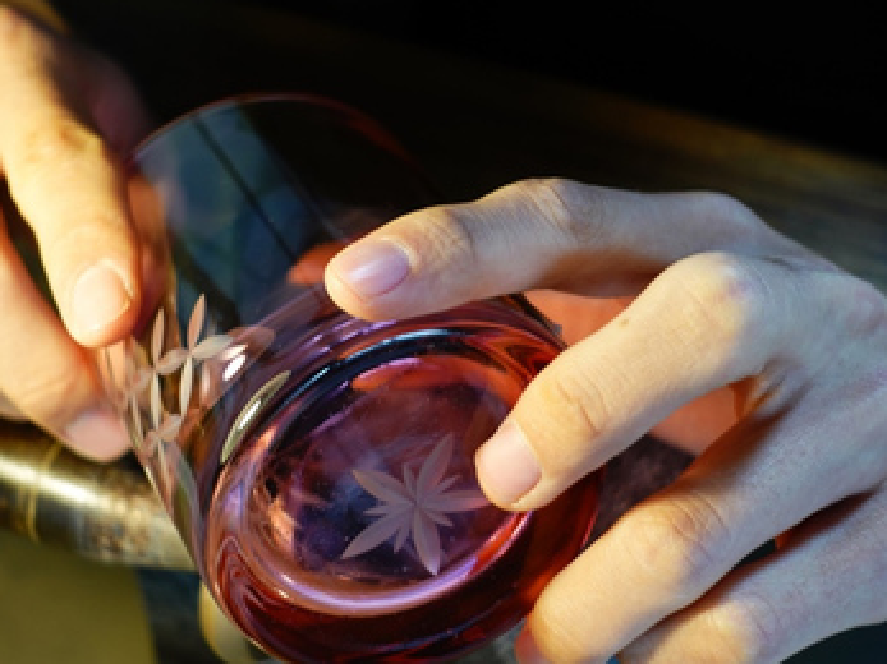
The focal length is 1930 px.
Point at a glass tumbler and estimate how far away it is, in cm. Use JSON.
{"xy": [323, 399], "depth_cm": 32.7}
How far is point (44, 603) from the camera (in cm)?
45.5
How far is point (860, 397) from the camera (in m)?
0.371
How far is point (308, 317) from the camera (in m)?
0.332
